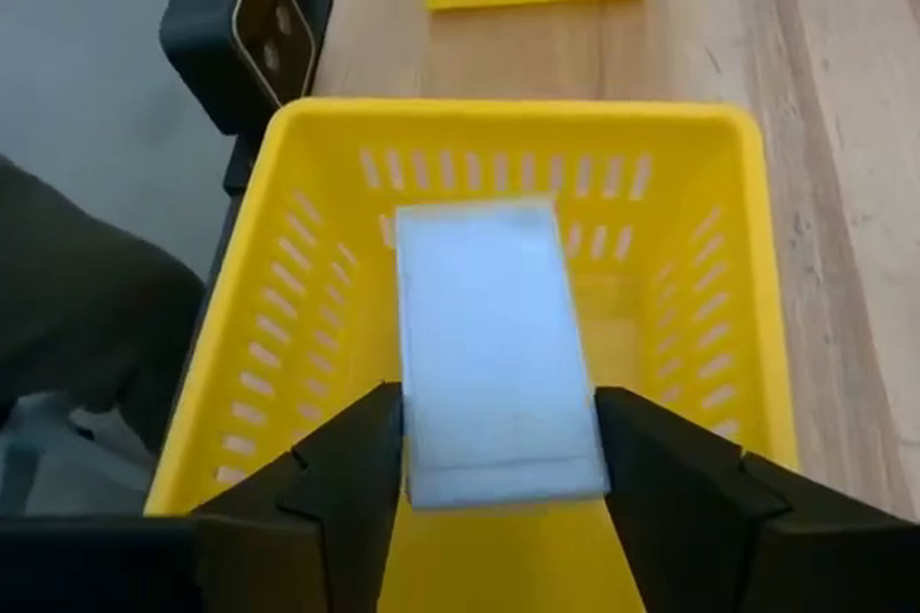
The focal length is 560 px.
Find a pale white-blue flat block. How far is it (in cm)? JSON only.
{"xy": [491, 348], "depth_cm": 10.1}
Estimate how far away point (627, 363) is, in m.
0.159
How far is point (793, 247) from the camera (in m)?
0.166
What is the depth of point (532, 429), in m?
0.095
